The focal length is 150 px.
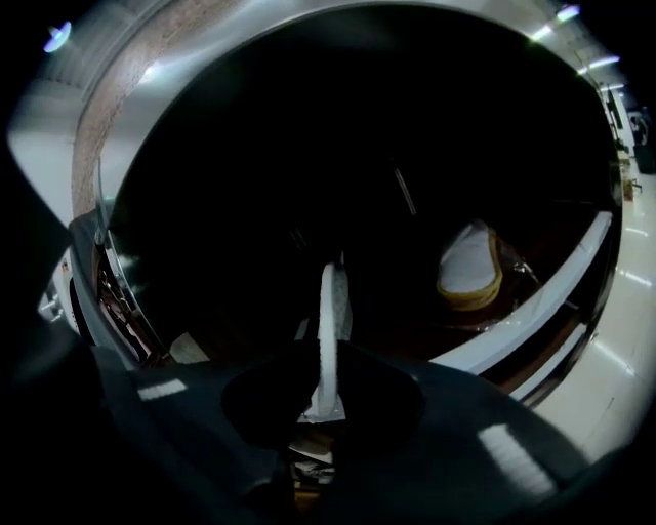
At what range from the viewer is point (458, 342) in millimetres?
113

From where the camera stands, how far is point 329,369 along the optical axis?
0.292 ft

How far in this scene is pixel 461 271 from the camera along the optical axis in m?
0.157

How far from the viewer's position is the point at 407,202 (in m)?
0.393

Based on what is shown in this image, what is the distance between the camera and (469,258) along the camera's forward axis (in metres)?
0.158

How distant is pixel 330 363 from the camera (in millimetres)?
91
